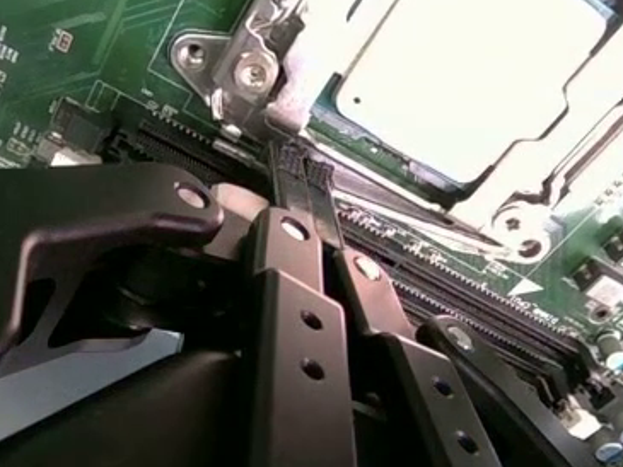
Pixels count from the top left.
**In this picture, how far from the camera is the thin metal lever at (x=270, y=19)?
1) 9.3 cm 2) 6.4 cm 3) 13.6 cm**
3

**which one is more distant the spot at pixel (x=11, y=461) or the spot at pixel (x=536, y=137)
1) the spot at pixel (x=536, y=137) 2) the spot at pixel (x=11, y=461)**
1

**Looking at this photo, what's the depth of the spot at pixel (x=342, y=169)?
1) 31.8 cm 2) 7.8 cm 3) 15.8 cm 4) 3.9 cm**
3

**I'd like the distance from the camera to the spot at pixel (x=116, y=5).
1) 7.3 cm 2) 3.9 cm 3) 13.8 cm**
3

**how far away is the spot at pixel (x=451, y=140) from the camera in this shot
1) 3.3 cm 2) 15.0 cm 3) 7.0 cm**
2

